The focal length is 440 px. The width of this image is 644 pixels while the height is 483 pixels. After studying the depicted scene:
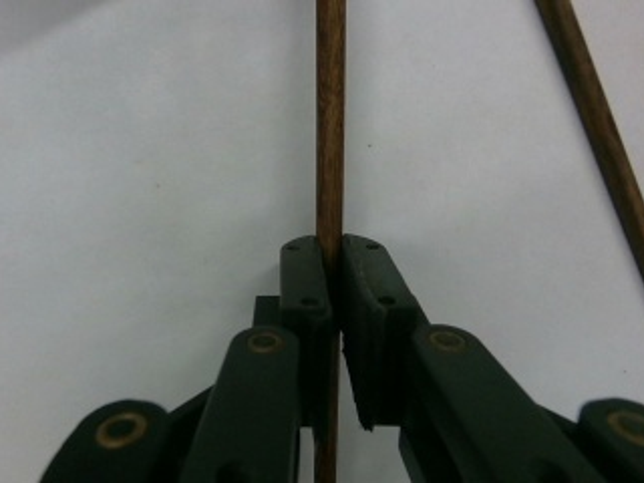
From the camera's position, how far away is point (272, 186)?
11.7 cm

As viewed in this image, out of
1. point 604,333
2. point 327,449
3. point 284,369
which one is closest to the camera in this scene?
point 284,369

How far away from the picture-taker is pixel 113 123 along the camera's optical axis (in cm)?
11.2

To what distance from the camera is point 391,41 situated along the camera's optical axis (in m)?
0.118

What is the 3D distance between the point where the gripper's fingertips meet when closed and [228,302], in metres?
0.030

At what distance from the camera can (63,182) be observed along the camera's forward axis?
0.365 feet

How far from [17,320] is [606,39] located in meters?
0.178

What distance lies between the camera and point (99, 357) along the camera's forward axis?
0.115 meters

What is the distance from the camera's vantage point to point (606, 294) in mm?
130

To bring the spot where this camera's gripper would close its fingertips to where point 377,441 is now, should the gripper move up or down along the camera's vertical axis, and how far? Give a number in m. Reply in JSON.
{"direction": "down", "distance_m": 0.047}

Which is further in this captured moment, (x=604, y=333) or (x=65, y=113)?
(x=604, y=333)

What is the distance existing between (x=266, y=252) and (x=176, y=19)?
66 millimetres

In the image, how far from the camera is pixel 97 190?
0.112 meters

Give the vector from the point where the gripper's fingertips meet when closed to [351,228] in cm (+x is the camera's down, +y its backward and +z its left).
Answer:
(-1.1, -0.3, -0.5)

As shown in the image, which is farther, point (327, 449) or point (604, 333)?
point (604, 333)

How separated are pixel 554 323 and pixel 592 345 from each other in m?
0.013

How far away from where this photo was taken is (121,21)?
4.34 inches

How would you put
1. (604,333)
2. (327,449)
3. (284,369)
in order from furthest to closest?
(604,333) > (327,449) > (284,369)

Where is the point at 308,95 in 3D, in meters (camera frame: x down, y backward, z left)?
(-0.039, -0.117, 0.004)

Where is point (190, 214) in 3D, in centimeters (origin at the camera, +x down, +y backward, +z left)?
(-0.7, -11.6, 3.6)

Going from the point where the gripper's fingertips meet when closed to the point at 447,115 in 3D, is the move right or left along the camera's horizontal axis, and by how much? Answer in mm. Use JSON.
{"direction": "right", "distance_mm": 32}

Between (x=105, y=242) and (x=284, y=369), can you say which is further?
(x=105, y=242)

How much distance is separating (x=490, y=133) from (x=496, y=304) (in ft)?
0.156

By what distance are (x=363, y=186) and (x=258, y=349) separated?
66 mm

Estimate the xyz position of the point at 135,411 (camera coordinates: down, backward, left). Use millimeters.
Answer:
(22, -56, 25)

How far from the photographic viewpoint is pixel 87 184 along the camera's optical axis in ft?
0.368

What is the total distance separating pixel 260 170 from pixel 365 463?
0.085 metres
